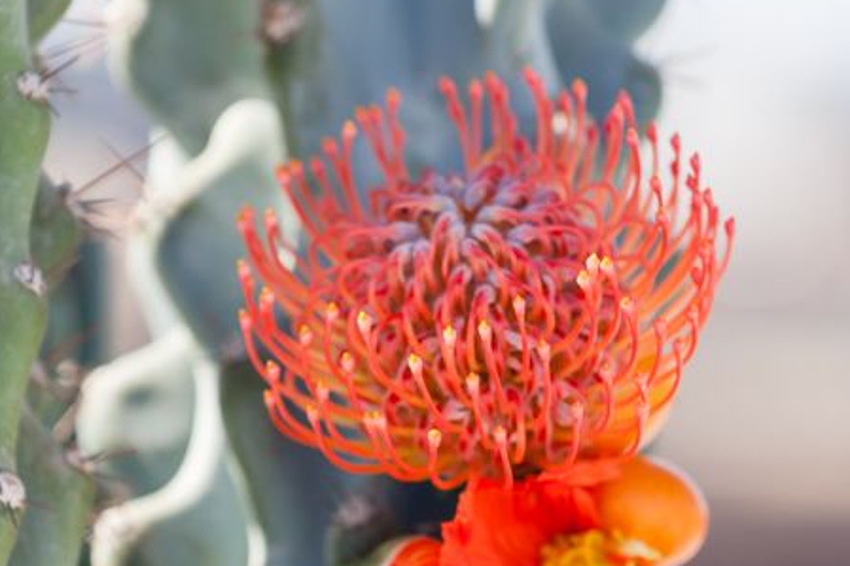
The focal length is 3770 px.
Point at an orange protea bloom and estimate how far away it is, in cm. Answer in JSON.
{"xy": [483, 290], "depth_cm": 70.7}
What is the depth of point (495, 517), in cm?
72.7
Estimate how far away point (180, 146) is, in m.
0.819
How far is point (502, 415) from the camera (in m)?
0.713
